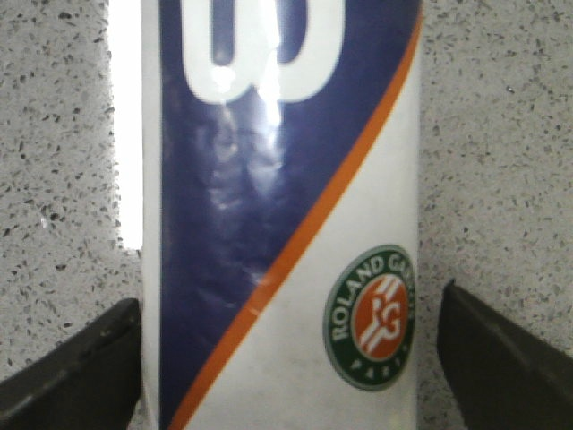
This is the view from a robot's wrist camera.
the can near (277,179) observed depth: 74 mm.
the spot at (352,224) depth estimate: 77 mm.
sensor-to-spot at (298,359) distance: 77 mm.
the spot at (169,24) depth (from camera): 76 mm.
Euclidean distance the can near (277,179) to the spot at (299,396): 38 mm.
